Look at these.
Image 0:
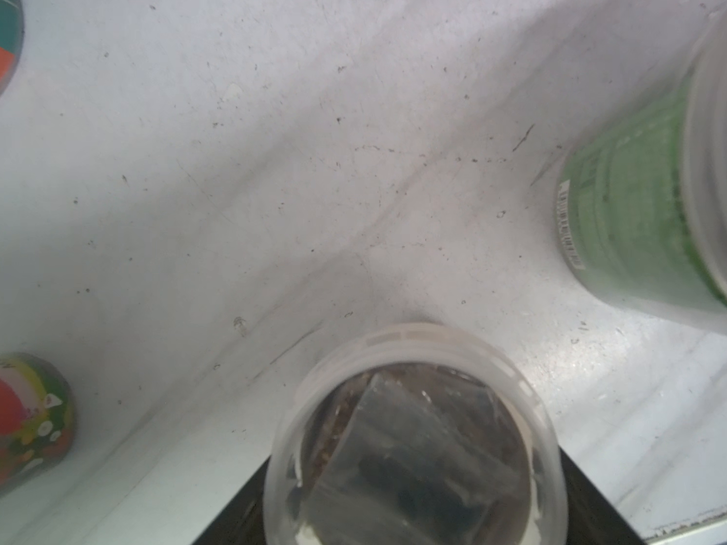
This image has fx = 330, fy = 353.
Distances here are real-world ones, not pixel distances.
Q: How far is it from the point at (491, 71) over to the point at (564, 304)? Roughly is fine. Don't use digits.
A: Nine centimetres
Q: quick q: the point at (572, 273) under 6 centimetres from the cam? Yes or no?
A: No
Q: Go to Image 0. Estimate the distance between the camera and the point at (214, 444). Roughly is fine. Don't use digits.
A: Fifteen centimetres
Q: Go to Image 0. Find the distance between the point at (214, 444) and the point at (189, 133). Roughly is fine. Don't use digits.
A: Twelve centimetres
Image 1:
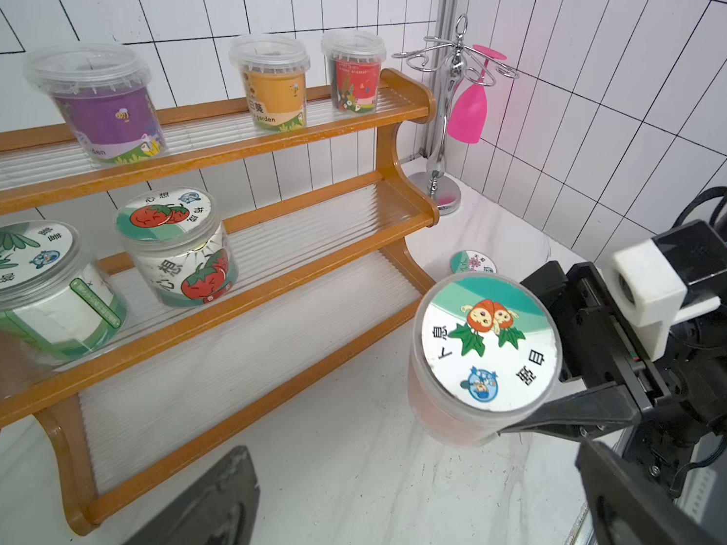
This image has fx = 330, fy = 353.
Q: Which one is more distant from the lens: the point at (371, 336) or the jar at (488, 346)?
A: The point at (371, 336)
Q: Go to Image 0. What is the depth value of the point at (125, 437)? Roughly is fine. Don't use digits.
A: Sixteen centimetres
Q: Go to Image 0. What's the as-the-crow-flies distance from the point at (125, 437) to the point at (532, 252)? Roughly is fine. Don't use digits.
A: Nineteen centimetres
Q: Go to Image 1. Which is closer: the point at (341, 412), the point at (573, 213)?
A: The point at (341, 412)
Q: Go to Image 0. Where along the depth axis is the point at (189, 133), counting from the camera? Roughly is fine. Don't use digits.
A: Fifteen centimetres
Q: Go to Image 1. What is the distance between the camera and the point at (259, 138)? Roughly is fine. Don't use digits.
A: Thirty-three centimetres
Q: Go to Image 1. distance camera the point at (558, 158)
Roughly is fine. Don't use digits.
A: Sixty-seven centimetres
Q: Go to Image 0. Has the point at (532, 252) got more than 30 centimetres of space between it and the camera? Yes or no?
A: No
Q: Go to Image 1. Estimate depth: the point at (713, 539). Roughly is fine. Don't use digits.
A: Five centimetres
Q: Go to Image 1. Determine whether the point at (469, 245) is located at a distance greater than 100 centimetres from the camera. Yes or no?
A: No
